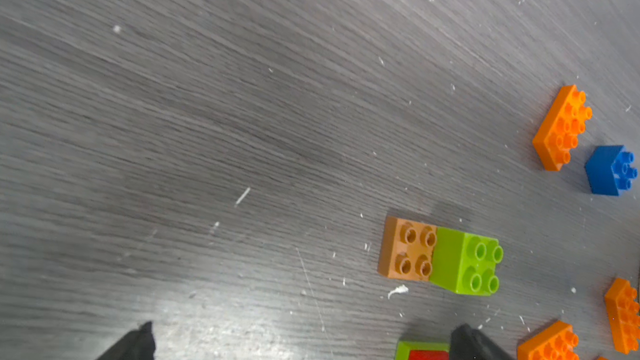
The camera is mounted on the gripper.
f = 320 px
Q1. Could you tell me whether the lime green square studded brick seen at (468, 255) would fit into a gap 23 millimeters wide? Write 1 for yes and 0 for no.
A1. 0

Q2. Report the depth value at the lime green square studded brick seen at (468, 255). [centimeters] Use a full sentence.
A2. Looking through the camera, the lime green square studded brick seen at (468, 255) is about 18.0 centimeters away.

